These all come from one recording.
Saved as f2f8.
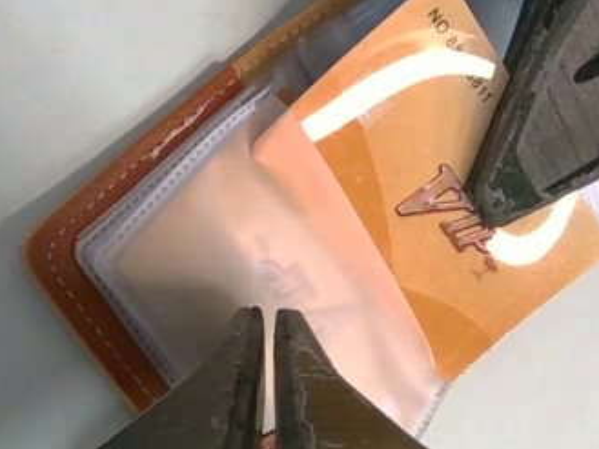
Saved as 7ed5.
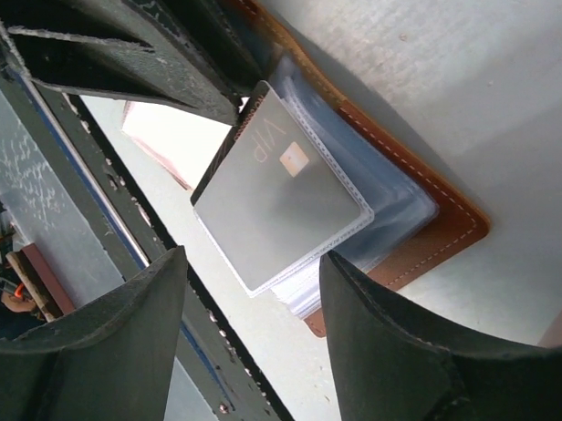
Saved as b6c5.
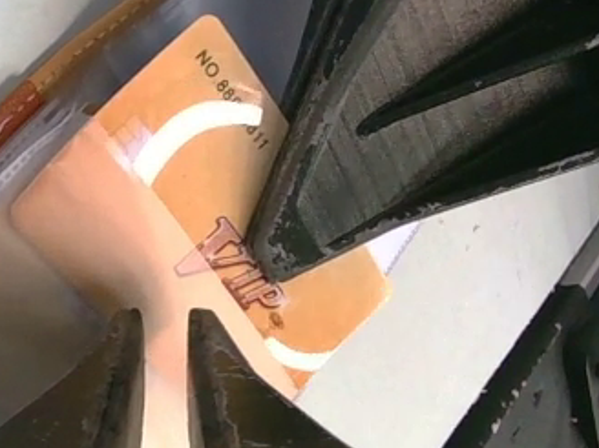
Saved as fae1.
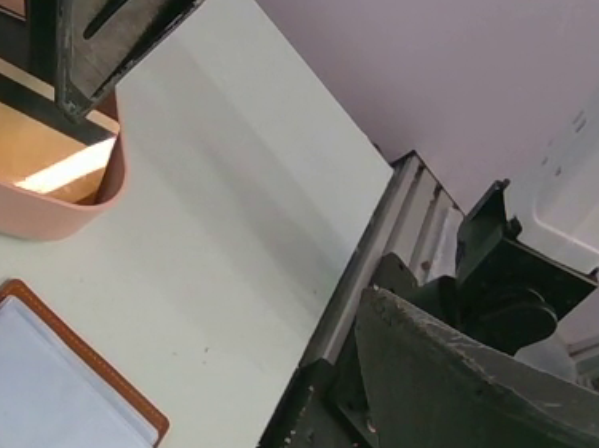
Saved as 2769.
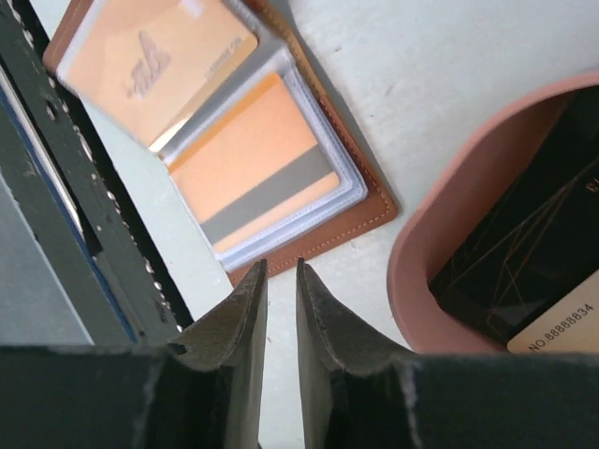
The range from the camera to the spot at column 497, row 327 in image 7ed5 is 13 centimetres.
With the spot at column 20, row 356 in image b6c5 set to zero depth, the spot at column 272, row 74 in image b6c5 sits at 6 centimetres.
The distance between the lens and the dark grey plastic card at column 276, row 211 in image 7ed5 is 15 centimetres.
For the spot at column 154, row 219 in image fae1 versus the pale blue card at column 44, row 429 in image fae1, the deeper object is the spot at column 154, row 219 in image fae1.
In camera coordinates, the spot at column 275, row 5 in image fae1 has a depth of 75 centimetres.
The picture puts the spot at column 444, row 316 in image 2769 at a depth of 15 centimetres.
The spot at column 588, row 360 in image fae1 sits 83 centimetres from the camera.
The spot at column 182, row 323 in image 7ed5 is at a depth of 32 centimetres.
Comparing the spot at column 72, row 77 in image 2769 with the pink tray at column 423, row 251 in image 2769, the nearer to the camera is the pink tray at column 423, row 251 in image 2769.
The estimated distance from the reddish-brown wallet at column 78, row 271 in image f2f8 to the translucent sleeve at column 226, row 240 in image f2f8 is 3 centimetres.
